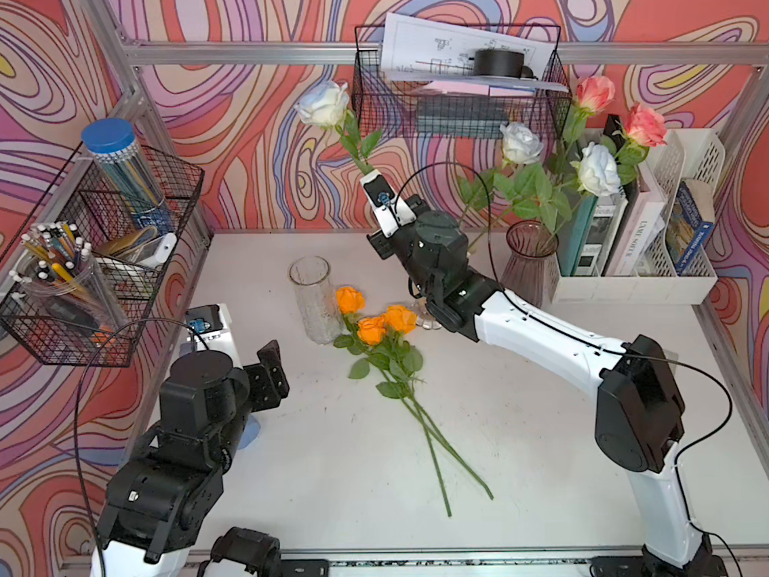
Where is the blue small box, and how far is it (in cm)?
(687, 233), 103.0 cm
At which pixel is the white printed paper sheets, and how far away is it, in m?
(410, 45), 0.865 m
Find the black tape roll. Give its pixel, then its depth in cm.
(499, 63), 83.5 cm
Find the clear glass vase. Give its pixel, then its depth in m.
(315, 295), 0.906 m
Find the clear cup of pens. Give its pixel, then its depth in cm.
(57, 266), 57.4 cm
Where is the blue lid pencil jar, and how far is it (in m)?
(112, 141), 0.703 m
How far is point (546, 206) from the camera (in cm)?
76.8
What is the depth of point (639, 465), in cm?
53.6
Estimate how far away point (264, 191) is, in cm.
117.5
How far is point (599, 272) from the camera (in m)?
1.03
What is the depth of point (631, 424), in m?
0.51
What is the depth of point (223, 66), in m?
0.95
